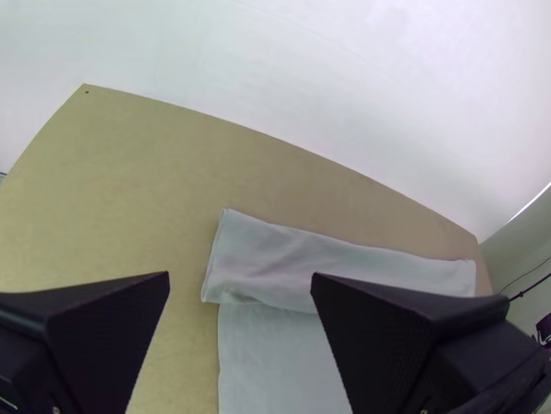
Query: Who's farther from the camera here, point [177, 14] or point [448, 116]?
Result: Point [448, 116]
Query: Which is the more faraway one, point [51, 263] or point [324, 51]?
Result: Point [324, 51]
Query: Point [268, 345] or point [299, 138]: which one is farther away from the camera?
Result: Point [299, 138]
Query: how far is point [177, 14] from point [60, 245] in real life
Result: Roughly 35.4 cm
